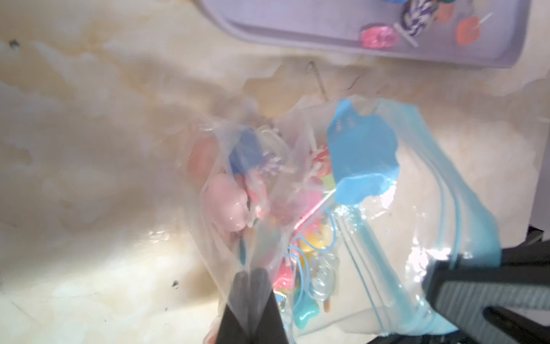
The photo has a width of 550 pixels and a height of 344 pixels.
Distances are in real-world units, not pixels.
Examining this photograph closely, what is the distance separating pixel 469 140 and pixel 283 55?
268 mm

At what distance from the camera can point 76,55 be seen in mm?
88

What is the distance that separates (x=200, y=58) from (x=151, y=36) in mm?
24

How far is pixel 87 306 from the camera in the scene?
113 millimetres

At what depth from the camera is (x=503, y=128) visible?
0.351 meters

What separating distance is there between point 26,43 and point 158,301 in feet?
0.415

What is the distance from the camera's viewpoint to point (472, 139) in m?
0.307

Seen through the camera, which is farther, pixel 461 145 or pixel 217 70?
pixel 461 145

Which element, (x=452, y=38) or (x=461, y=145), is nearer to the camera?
(x=452, y=38)

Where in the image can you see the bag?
(389, 240)

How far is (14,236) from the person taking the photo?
3.56 inches

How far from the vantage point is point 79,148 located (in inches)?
3.78

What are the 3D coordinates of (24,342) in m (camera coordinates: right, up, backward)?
(-0.109, -0.069, -0.102)

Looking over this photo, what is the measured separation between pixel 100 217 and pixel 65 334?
0.176ft

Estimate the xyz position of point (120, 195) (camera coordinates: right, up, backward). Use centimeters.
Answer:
(-7.3, -1.0, -11.0)

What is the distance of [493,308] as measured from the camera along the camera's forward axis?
0.108 m

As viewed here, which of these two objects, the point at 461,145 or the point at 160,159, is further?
the point at 461,145

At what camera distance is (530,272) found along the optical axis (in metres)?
0.098
